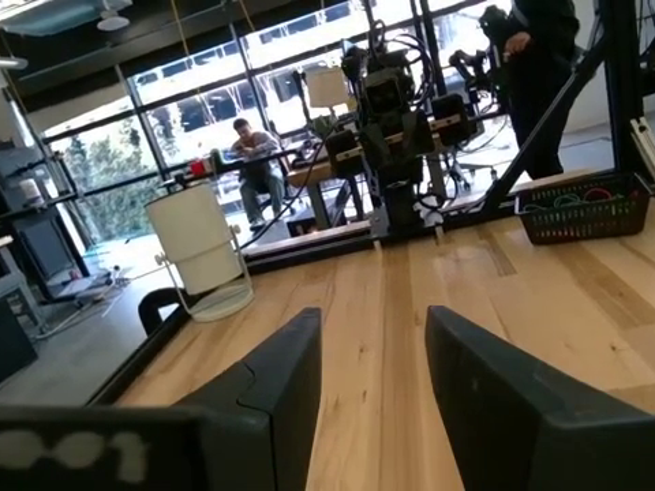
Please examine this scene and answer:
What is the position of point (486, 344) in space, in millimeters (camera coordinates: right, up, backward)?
(30, -19, -82)

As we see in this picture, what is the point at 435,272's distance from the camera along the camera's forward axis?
2.004 feet

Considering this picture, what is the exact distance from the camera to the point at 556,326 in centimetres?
41.3

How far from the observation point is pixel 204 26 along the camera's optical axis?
3.859 m

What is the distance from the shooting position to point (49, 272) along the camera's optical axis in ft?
13.717

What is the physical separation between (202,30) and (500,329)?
163.39 inches

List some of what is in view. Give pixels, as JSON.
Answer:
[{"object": "bands", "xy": [580, 201]}]

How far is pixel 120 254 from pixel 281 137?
212.5cm

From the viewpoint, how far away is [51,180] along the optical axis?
174.48 inches

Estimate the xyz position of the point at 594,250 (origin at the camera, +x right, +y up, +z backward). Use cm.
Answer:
(32.7, -0.6, -53.1)

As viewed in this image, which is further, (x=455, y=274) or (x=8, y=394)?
(x=8, y=394)

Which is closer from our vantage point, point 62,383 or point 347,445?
point 347,445

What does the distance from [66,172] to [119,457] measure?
510.8 cm

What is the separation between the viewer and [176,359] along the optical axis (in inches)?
23.10

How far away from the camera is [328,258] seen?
79.7 cm

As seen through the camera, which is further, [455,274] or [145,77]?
[145,77]

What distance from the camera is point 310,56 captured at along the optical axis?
3.791 m

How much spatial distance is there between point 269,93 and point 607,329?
3868 mm
